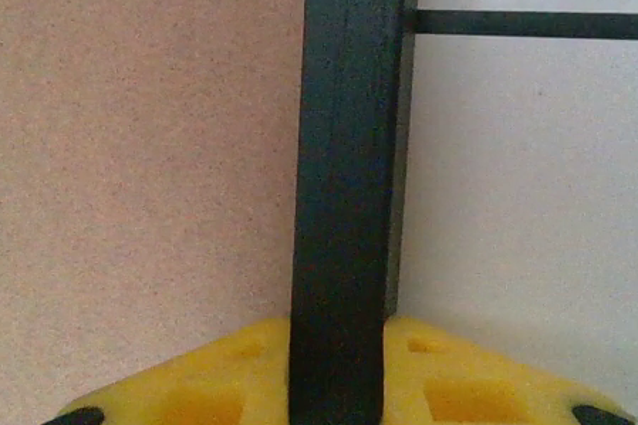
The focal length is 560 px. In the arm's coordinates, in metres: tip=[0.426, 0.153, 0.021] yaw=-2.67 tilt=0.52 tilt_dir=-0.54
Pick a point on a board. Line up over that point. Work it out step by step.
Board: at (80, 108)
Spot straight below the gripper: (333, 349)
Gap right in the image: about -0.052 m
Gap up in the image: about 0.041 m
Image right, in the arm's axes = (cos(yaw), sin(yaw)) = (cos(-2.67), sin(-2.67)) = (-0.891, -0.454)
Image up, in the arm's axes = (-sin(yaw), cos(yaw)) = (0.454, -0.891)
Move = gap right * image right + gap up * image up = -0.052 * (-0.891, -0.454) + 0.041 * (0.454, -0.891) = (0.065, -0.013) m
Target = tip + move = (0.426, 0.153) + (0.065, -0.013) = (0.491, 0.140) m
Distance to move = sqrt(0.065^2 + (-0.013)^2) = 0.066 m
Lined up before moving (within 0.02 m)? 0.066 >= 0.02, so no
